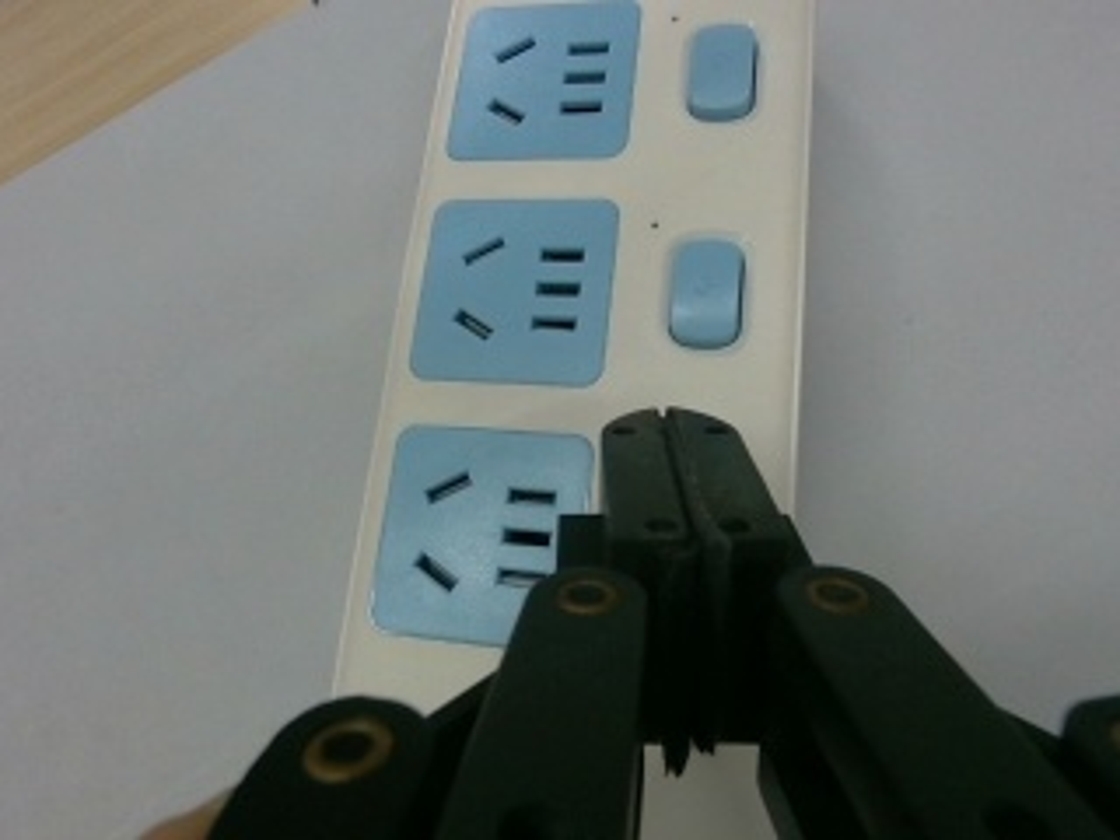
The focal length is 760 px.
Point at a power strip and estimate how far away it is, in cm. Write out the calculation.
Position in the image: (596, 278)
Opposite edges: (397, 322), (794, 382)
Span in pixels = √((794 − 397)² + (382 − 322)²) = 402 px
Real span ≈ 6.8 cm
Depth = focal length × real span / span in pixels = 760 × 6.8 / 402 = 12.9 cm
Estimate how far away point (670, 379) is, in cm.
12.1
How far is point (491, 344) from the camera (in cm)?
12.8
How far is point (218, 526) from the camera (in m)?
0.163
